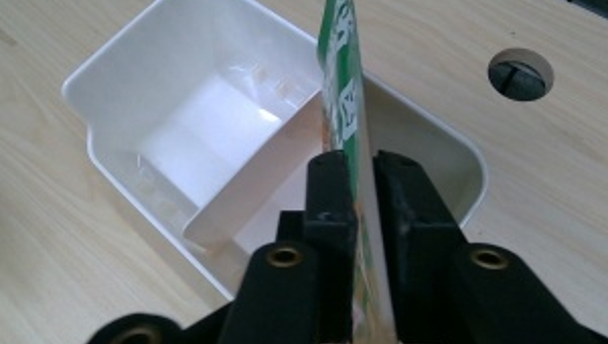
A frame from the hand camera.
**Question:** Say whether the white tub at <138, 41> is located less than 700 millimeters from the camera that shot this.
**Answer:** yes

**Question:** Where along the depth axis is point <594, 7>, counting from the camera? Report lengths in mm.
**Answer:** 1114

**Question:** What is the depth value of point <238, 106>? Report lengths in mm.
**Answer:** 354

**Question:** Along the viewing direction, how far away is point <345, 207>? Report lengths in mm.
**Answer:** 80

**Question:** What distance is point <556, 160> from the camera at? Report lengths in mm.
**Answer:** 308

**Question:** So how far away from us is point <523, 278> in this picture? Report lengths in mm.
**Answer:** 63

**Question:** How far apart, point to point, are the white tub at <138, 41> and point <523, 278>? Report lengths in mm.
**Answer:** 289

